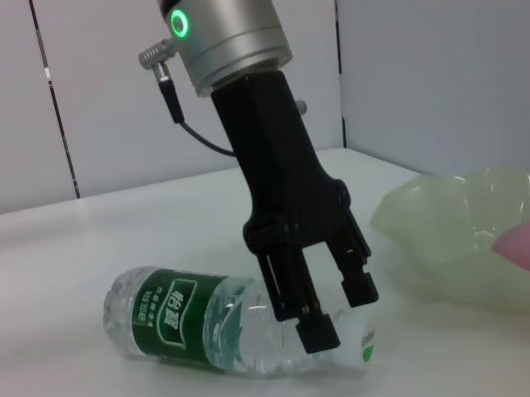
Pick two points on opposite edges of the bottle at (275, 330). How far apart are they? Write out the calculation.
True size ≈ 18.0 cm
Edges: (105, 304), (373, 346)
Apparent size = sqrt((373 - 105)^2 + (346 - 304)^2) = 271 px
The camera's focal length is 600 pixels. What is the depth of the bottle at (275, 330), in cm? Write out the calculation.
Distance from the camera = focal length * true size / apparent size = 600 * 18.0 / 271 = 39.9 cm
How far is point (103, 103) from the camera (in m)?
0.79
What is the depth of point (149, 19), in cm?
77.8
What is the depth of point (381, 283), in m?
0.50
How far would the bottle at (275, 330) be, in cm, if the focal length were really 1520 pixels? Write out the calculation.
Distance from the camera = focal length * true size / apparent size = 1520 * 18.0 / 271 = 101.0 cm
